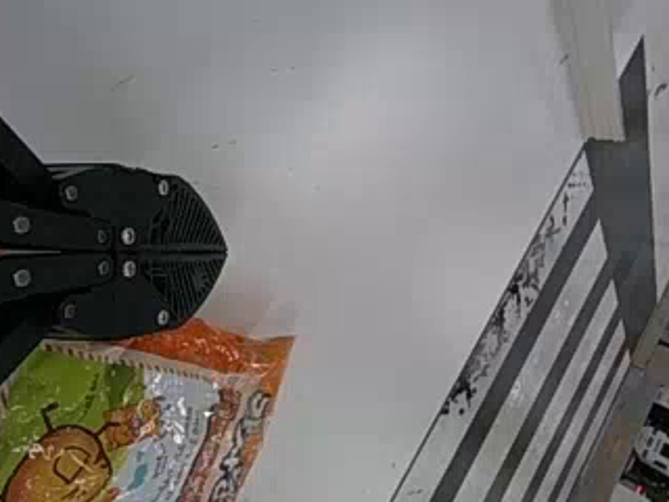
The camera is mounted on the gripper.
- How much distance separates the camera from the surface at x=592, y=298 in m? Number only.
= 3.38
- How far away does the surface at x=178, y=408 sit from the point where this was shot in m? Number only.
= 0.20
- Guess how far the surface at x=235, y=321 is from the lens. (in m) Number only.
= 0.28
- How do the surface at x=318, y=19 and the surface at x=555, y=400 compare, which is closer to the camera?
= surface at x=318, y=19
